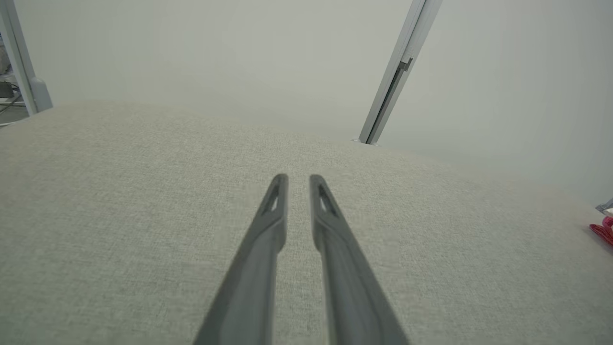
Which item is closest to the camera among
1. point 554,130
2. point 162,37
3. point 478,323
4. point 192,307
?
point 192,307

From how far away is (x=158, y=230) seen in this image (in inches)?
7.45

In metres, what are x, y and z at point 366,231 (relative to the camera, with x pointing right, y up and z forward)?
(0.062, -0.068, 0.237)

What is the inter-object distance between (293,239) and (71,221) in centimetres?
18.3

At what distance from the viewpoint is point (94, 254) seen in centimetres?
16.2

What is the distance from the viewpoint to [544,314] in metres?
0.200

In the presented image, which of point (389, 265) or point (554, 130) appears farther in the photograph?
point (554, 130)

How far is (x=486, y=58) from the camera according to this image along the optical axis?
24.07 inches

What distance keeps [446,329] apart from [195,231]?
0.711 feet

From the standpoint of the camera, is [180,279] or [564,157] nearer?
[180,279]

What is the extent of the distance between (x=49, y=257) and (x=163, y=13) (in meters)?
0.634

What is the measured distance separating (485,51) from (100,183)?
2.772ft

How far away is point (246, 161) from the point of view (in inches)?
11.68

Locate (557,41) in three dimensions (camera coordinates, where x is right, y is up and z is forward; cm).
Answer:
(67.2, 32.9, 57.7)

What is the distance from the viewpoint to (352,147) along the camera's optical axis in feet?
1.329

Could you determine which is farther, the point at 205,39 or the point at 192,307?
the point at 205,39

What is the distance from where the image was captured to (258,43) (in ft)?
1.975

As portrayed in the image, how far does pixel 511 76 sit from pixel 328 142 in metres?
0.619

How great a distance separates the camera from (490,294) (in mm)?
206

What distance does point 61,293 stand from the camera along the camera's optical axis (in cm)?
13.8

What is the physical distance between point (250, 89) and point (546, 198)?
2.351 ft

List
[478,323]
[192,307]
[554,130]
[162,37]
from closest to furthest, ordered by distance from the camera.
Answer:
[192,307], [478,323], [162,37], [554,130]

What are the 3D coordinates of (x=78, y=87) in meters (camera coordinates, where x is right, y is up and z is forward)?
(-0.689, 0.233, 0.669)
